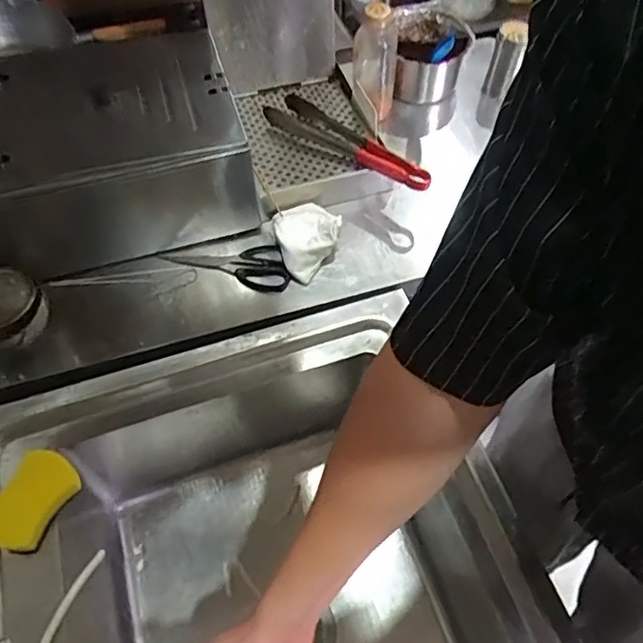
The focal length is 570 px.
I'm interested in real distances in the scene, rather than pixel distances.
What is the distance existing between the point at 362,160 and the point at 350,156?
0.021m

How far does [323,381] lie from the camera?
0.763 meters

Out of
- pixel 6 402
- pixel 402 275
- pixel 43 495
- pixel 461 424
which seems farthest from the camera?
pixel 402 275

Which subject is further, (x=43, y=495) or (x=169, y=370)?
(x=169, y=370)

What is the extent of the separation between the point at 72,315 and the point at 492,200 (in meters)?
0.566

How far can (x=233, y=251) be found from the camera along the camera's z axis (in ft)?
2.670

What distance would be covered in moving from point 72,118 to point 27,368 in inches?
14.32

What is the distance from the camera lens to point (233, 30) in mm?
873

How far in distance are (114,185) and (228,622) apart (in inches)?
23.44

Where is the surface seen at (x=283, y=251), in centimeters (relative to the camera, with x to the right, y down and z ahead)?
(-5.2, -9.7, 78.9)

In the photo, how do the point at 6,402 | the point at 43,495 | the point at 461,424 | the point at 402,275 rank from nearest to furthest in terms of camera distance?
1. the point at 461,424
2. the point at 43,495
3. the point at 6,402
4. the point at 402,275

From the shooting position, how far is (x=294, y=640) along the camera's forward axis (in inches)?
19.61

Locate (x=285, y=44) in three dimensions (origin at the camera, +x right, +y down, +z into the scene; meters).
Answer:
(-0.060, -0.457, 0.933)

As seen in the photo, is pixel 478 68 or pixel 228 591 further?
pixel 478 68

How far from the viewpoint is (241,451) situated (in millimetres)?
892

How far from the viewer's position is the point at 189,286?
0.784 meters

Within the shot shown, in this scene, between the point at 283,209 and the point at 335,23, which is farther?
the point at 335,23

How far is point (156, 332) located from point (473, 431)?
0.461 m

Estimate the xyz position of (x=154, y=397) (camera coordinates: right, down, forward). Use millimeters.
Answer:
(-205, 94, 719)

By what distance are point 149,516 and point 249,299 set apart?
14.35 inches

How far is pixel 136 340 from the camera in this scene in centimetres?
73.3

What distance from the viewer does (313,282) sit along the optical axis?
78.5 cm

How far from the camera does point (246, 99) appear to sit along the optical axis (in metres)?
0.944
